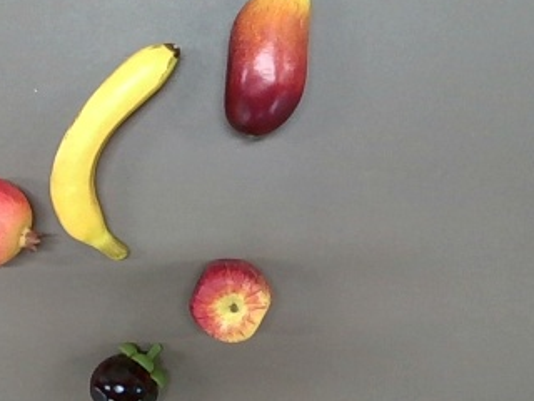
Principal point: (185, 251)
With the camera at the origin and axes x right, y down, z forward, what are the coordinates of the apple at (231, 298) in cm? 3.8, 3.9, 53.8
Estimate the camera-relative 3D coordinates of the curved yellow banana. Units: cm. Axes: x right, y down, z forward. -3.3, -14.5, 52.6
